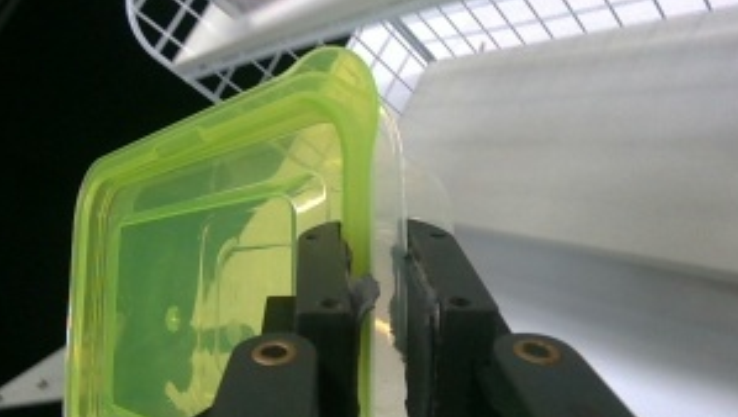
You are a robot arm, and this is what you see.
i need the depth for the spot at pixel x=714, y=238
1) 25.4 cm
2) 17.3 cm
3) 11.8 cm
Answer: 1) 25.4 cm
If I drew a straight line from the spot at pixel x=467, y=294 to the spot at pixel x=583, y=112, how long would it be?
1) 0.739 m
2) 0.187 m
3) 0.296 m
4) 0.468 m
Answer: 3) 0.296 m
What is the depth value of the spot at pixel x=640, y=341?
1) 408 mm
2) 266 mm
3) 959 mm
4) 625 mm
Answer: 2) 266 mm
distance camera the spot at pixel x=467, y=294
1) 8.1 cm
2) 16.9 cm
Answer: 1) 8.1 cm
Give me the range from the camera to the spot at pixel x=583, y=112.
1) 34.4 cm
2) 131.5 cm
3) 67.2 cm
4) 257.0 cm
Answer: 1) 34.4 cm
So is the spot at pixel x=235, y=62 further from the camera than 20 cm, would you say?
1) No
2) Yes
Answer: 2) Yes
